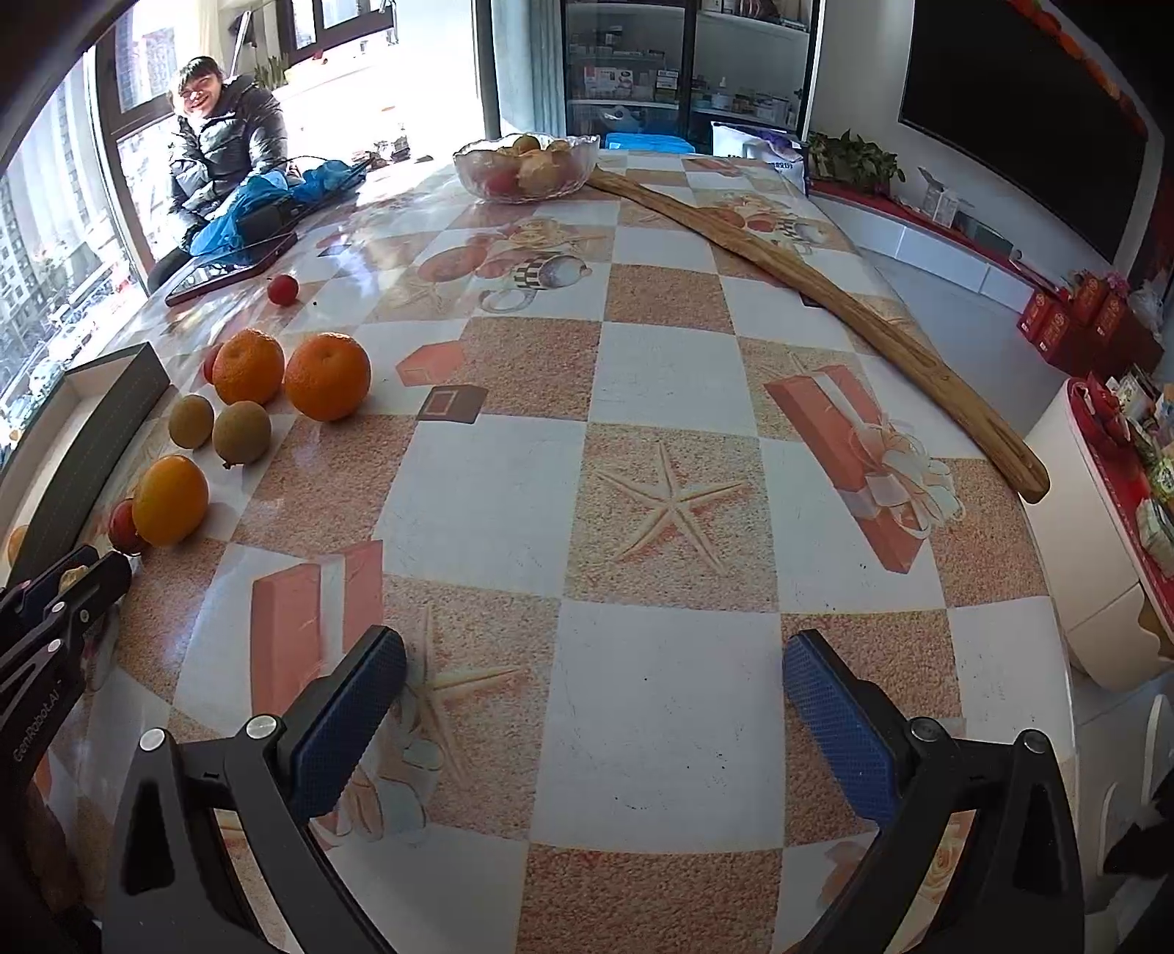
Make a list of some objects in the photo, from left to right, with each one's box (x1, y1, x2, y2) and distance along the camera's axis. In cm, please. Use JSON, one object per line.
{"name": "orange fruit", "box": [211, 329, 285, 404], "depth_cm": 14.9}
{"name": "brown kiwi fruit", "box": [212, 401, 271, 468], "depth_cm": 13.6}
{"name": "small red tomato", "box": [268, 274, 299, 307], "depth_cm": 21.6}
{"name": "orange fruit", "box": [284, 332, 371, 421], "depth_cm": 14.1}
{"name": "glass fruit bowl", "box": [453, 134, 599, 204], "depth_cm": 27.2}
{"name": "red gift box", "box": [765, 365, 963, 573], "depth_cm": 14.3}
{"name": "green potted plant", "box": [808, 130, 906, 196], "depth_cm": 123.0}

